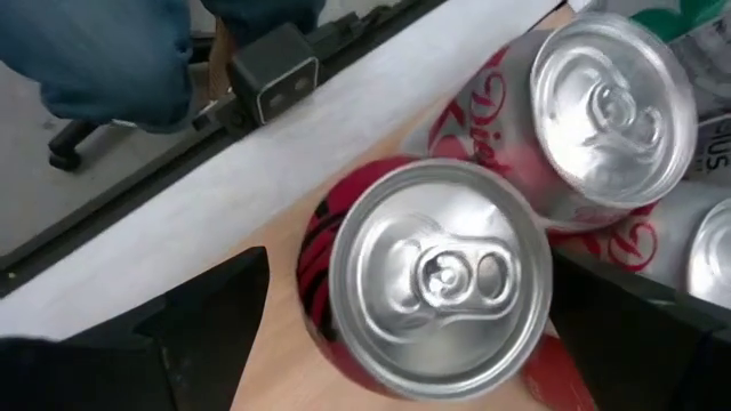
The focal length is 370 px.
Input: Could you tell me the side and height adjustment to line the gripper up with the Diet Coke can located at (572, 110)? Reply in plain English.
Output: To aim the arm at the Diet Coke can located at (572, 110), jog it 4.7 cm to the right and 4.5 cm up.
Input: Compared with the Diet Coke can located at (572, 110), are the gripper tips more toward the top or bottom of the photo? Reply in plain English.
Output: The gripper tips are nearer the bottom of the photo than the Diet Coke can located at (572, 110).
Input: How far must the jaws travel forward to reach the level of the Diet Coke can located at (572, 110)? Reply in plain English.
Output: The axial distance from the jaws to the Diet Coke can located at (572, 110) is 0.9 cm.
